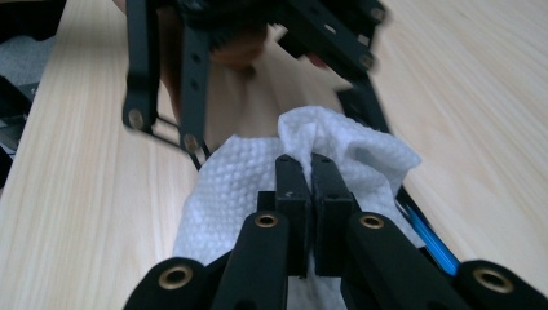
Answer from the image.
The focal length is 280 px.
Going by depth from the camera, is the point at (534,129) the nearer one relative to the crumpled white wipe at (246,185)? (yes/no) No.
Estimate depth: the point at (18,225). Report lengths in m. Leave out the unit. 0.143
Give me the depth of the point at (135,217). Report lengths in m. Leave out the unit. 0.144
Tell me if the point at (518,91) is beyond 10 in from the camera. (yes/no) No.
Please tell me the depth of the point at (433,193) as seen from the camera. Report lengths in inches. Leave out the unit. 5.8
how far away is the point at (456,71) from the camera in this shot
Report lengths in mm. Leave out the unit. 200
